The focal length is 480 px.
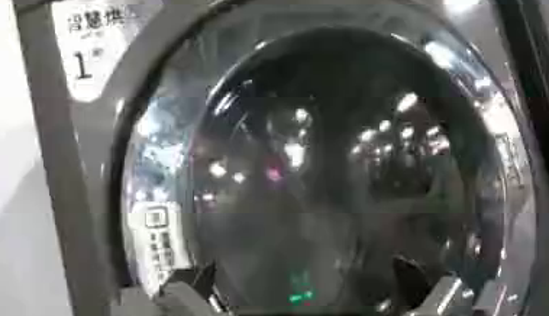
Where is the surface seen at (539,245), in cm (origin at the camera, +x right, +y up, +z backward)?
(40.1, -13.3, -70.8)

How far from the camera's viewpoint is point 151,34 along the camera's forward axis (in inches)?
22.56

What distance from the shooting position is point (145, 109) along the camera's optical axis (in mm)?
561

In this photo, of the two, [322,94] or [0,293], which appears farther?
[0,293]

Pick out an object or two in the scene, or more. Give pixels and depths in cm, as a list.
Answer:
- door (330, 165): 64.7 cm

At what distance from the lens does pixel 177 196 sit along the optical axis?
0.562 metres

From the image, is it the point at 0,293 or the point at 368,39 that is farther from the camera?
the point at 0,293

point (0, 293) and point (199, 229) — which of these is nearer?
point (199, 229)

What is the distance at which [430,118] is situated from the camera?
2.184 feet

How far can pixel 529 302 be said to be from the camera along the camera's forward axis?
25.70 inches

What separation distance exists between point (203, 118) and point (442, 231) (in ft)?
1.206

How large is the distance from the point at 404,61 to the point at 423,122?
0.088 meters

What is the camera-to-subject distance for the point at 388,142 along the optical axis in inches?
26.01

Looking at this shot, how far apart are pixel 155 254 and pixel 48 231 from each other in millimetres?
733

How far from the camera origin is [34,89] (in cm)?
55.7

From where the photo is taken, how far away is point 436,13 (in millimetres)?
692

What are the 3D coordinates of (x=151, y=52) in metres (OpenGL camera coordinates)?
(-0.145, 0.124, -0.570)

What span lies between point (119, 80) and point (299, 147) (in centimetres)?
23.7
